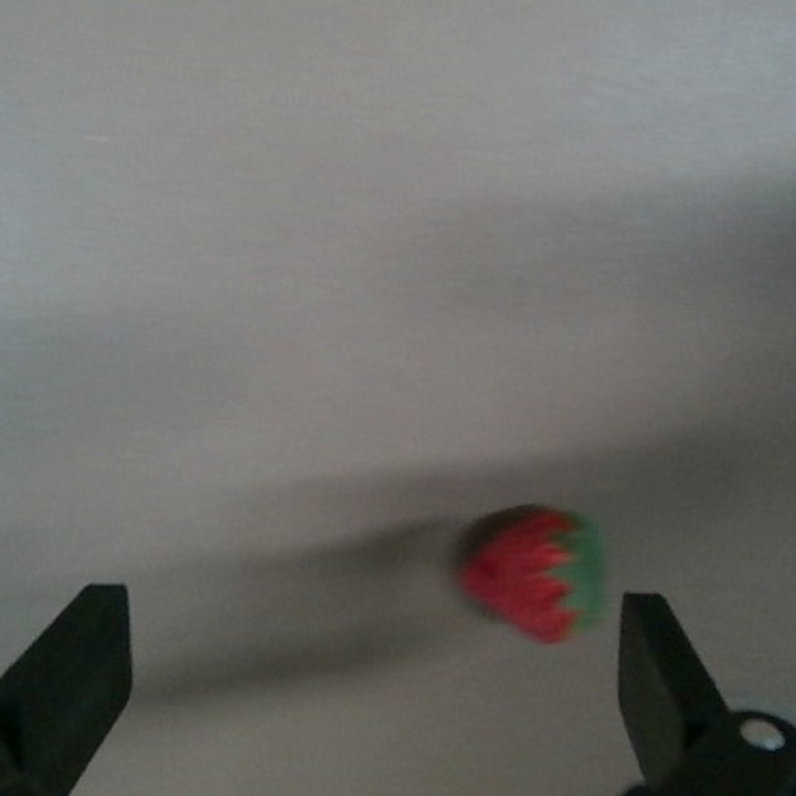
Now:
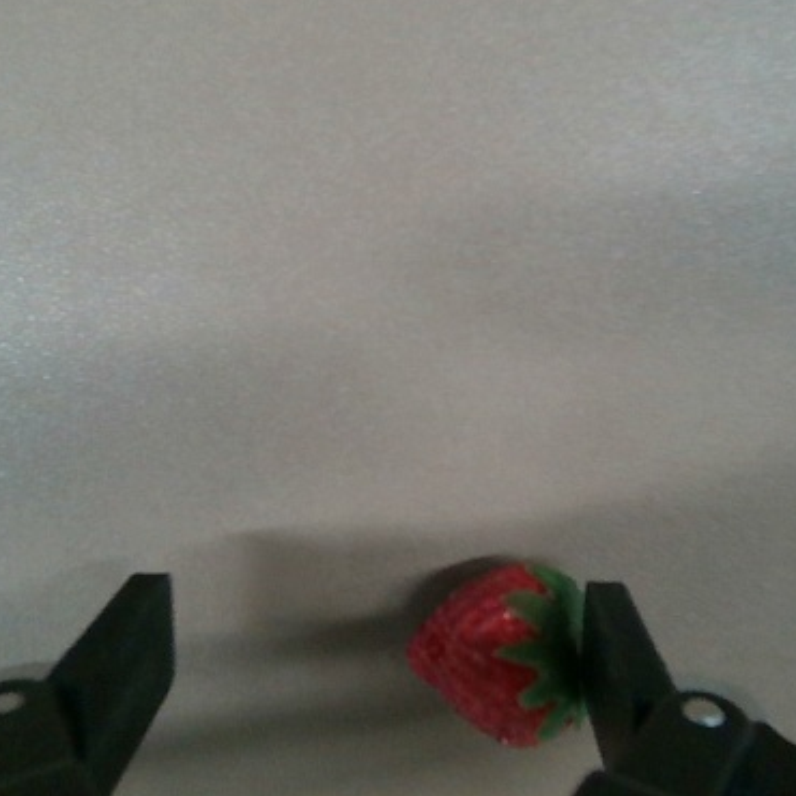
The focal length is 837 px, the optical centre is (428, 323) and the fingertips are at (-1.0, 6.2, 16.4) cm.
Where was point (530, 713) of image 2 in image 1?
[564, 613]
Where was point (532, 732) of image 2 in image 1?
[563, 631]
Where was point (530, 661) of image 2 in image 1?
[562, 575]
